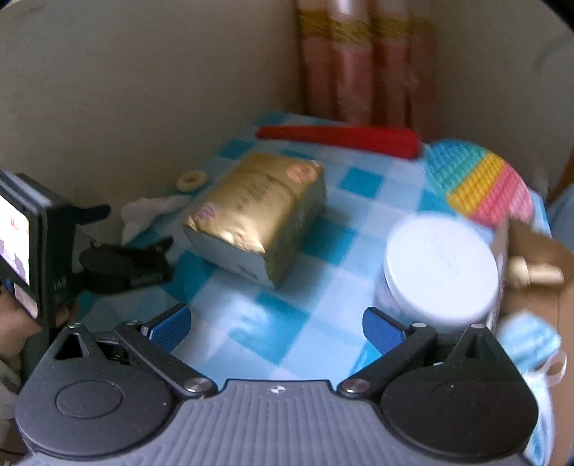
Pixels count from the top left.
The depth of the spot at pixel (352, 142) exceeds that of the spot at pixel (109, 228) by 7.6 centimetres.
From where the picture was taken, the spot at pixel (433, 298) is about 15.7 centimetres away.
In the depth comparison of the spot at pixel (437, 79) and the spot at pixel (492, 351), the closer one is the spot at pixel (492, 351).
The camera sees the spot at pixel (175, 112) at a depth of 33.2 centimetres.
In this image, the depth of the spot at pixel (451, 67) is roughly 66.2 centimetres.
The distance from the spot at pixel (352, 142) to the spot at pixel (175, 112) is 27.2 centimetres.
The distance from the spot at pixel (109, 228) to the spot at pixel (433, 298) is 37.3 centimetres.
